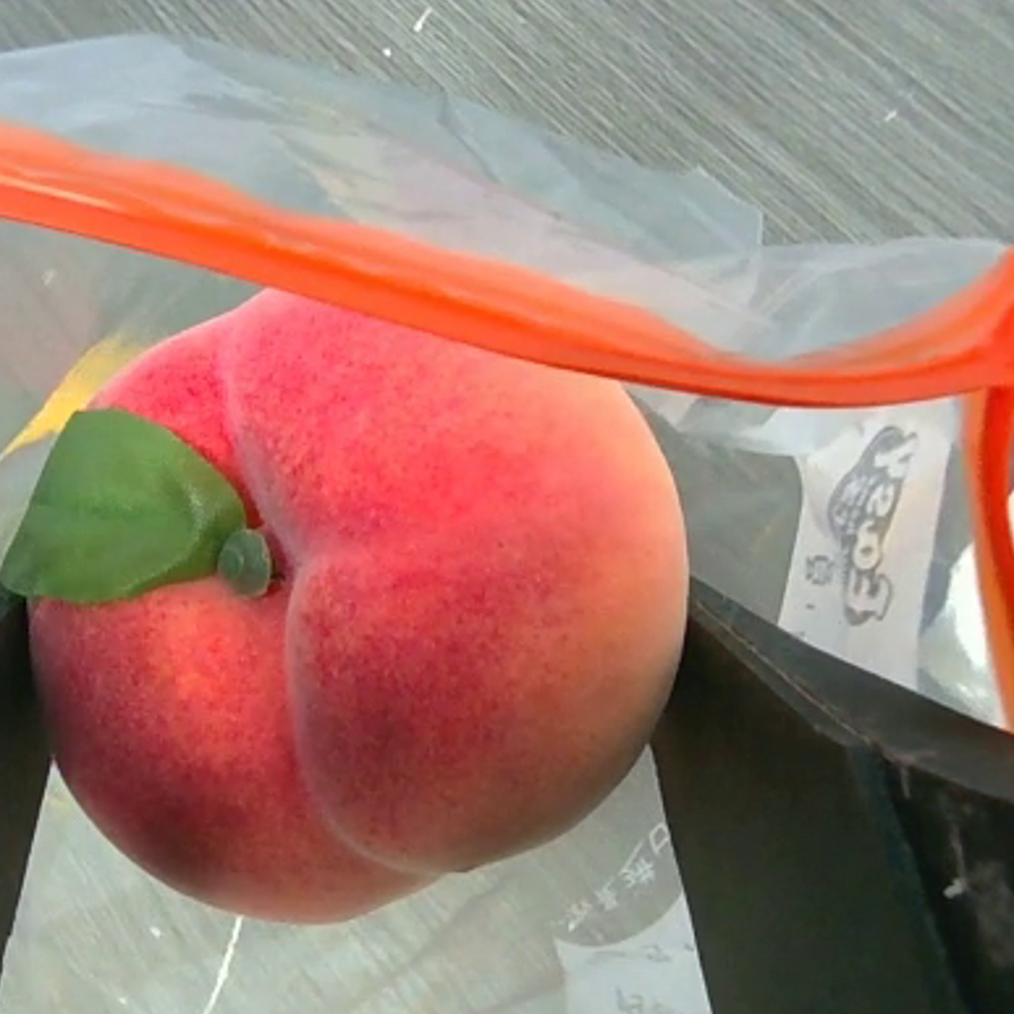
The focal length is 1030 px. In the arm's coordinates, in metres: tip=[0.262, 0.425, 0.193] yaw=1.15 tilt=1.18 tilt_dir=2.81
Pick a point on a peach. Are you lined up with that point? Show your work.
Peach: at (446, 674)
Where the gripper would land if lowered straight down: (350, 588)
Gap right in the picture ~ 0.021 m
Gap up in the picture ~ -0.018 m
Picture right, in the arm's axes = (cos(yaw), sin(yaw)) = (cos(1.15), sin(1.15)) = (0.408, 0.913)
Picture up, in the arm's axes = (-sin(yaw), cos(yaw)) = (-0.913, 0.408)
Move = gap right * picture right + gap up * picture up = 0.021 * (0.408, 0.913) + (-0.018) * (-0.913, 0.408) = (0.025, 0.012) m
Goal = tip + move = (0.262, 0.425) + (0.025, 0.012) = (0.287, 0.437) m
Length of the move = sqrt(0.025**2 + 0.012**2) = 0.028 m
Lined up (within 0.02 m)? 0.028 >= 0.02, so no
